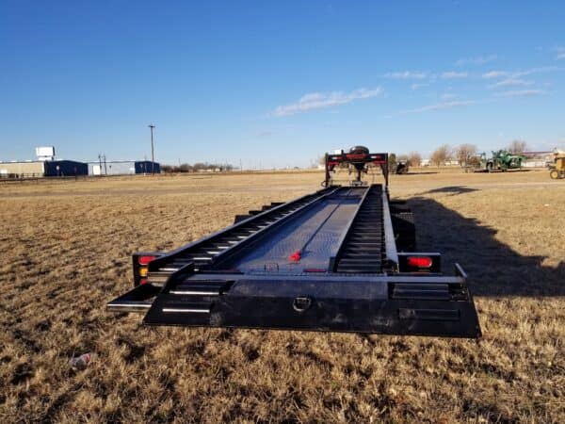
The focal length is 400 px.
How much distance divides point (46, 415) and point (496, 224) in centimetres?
975

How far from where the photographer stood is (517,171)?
45875 mm

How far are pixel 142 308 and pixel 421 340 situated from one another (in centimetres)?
237

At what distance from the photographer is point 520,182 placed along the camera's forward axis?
26.3 m

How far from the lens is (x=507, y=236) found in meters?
8.16

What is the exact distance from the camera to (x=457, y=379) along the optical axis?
2.91m

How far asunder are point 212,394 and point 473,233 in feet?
24.9

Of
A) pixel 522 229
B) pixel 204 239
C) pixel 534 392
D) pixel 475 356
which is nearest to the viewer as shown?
pixel 534 392

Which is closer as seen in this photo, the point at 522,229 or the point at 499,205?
the point at 522,229

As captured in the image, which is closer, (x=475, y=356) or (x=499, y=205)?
(x=475, y=356)

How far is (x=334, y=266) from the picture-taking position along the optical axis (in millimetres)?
3236

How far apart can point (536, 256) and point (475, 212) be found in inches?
233

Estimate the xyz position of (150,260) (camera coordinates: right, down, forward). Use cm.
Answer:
(-118, 43, 358)

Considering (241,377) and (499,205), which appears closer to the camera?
(241,377)

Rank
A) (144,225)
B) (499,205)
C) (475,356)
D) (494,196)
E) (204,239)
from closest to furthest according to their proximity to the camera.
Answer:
1. (475,356)
2. (204,239)
3. (144,225)
4. (499,205)
5. (494,196)

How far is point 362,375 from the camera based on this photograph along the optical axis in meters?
3.01

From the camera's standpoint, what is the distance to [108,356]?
3.35m

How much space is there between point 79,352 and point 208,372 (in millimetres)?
1227

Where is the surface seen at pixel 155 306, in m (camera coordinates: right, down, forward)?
(-0.85, 0.64, 2.71)

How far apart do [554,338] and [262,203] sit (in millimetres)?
13488

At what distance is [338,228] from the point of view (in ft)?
17.4

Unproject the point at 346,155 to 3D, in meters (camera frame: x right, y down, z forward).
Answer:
(1.88, -1.66, 11.88)

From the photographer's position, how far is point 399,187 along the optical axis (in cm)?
2477
